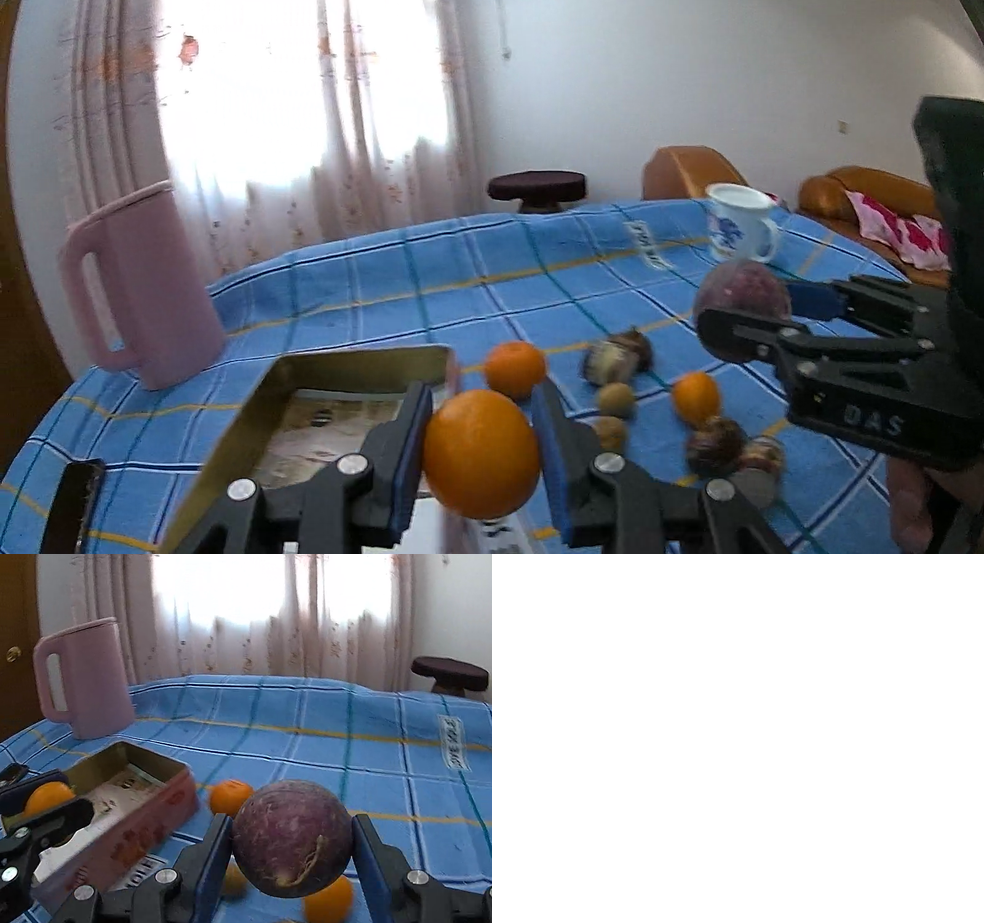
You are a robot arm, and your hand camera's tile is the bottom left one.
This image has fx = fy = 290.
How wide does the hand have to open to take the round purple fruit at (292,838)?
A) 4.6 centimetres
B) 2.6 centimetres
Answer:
A)
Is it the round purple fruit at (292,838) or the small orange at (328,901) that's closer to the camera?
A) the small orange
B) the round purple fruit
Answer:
B)
